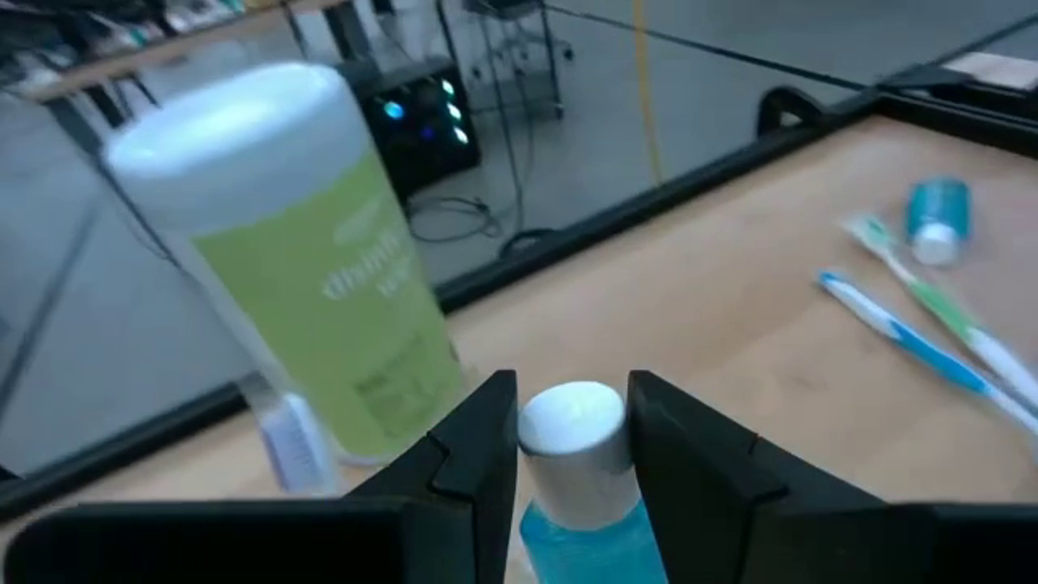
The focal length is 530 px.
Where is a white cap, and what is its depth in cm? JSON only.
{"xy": [574, 445], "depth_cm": 9.6}
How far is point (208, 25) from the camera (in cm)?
205.0
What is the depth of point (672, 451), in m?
0.08
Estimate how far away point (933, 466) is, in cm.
26.1
